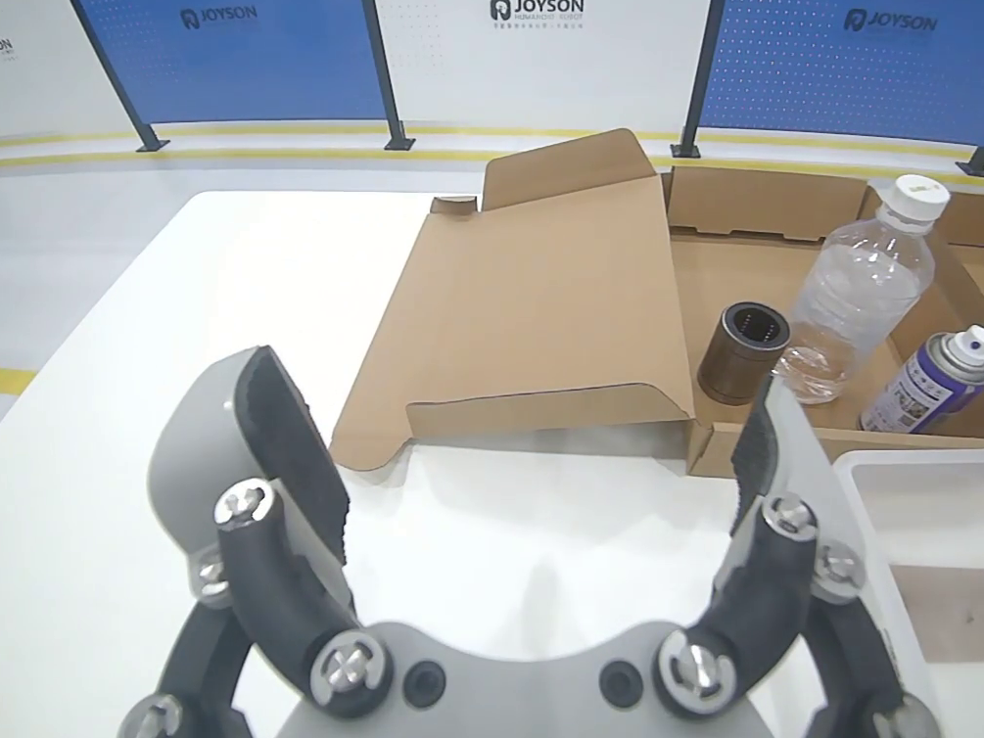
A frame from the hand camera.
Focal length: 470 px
the dark metal sleeve - width = 1.9 in
camera-to-small spray can distance = 11.5 in
the dark metal sleeve overall length = 3.2 in
